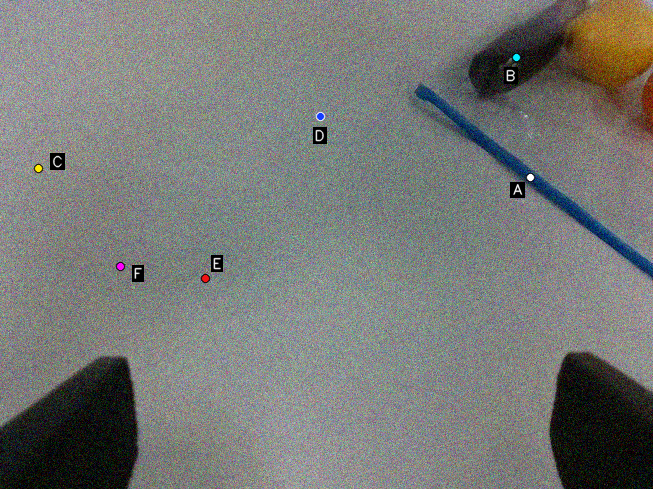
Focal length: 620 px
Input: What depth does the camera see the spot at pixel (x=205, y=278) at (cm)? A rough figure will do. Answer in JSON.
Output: {"value_cm": 44}
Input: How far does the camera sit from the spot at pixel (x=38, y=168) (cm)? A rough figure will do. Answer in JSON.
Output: {"value_cm": 50}
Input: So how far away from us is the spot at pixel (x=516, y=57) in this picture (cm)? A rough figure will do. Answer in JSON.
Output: {"value_cm": 50}
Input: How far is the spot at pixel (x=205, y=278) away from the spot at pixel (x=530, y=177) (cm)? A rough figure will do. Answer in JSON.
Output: {"value_cm": 26}
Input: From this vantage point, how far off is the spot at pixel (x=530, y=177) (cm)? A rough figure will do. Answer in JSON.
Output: {"value_cm": 49}
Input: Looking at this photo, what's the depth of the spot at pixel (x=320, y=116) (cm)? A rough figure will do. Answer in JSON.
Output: {"value_cm": 54}
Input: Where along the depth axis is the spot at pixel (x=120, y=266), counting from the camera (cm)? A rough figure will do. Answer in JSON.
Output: {"value_cm": 44}
